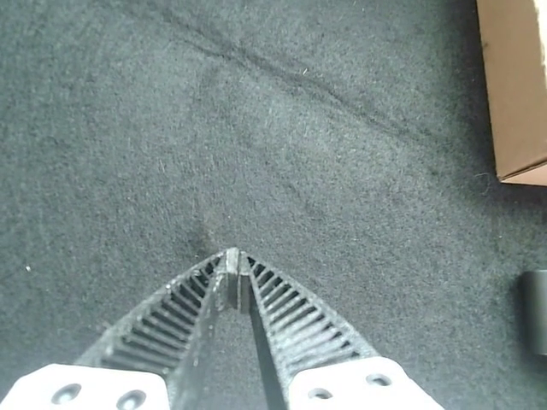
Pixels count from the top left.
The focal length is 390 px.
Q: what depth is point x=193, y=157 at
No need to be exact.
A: 17 cm from the camera.
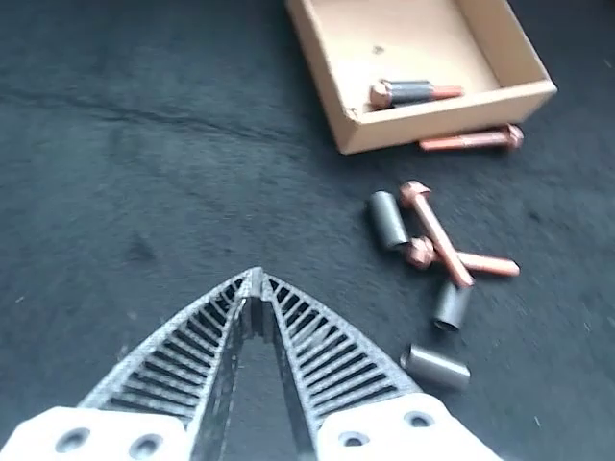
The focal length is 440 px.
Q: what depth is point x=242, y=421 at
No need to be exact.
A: 22 cm from the camera.
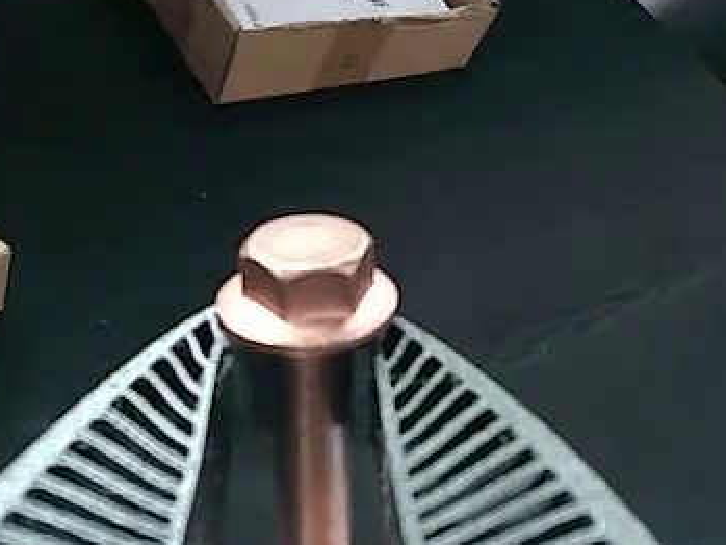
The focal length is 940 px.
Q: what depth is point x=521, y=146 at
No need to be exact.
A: 63 cm from the camera.
